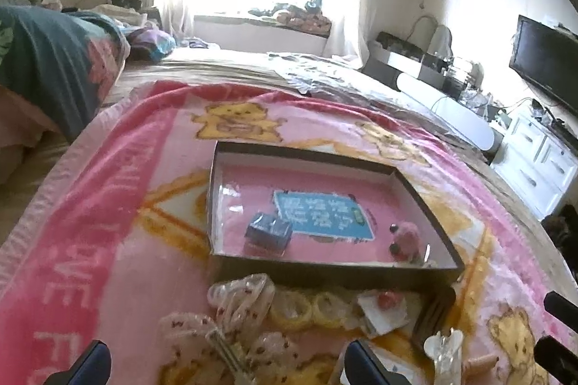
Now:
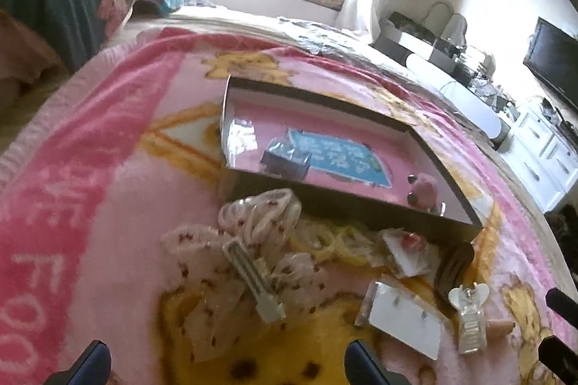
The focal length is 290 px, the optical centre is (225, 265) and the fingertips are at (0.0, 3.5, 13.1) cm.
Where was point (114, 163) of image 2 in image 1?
[115, 241]
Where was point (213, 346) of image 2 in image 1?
out of view
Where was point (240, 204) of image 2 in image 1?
[223, 289]
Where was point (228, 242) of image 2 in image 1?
[210, 331]
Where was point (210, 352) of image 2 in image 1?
out of view
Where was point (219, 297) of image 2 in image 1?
[205, 374]
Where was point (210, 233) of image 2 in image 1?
[196, 321]
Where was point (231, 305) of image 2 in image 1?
[214, 381]
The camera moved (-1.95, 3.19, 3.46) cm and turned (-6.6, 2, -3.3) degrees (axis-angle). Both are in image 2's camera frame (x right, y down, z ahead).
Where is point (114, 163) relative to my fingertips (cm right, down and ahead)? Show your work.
In image 1: (115, 241)
Lens distortion: too large to triangulate
Depth by eye: about 25.3 cm
Right of the camera: about -10.8 cm
Down from the camera: about -9.9 cm
Offset = (right, down, depth) - fingertips = (-10.8, -9.9, 25.3) - (0.0, 3.5, 13.1) = (-10.8, -13.4, 12.2) cm
Would the fingertips close on that exact spot? no
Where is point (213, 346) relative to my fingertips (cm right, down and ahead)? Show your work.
In image 1: out of view, so can't triangulate
Depth by eye: about 14.4 cm
Right of the camera: about -0.6 cm
Down from the camera: about 4.2 cm
Offset = (right, down, depth) - fingertips = (-0.6, 4.2, 14.4) - (0.0, 3.5, 13.1) = (-0.6, 0.7, 1.3) cm
Would the fingertips close on that exact spot? maybe
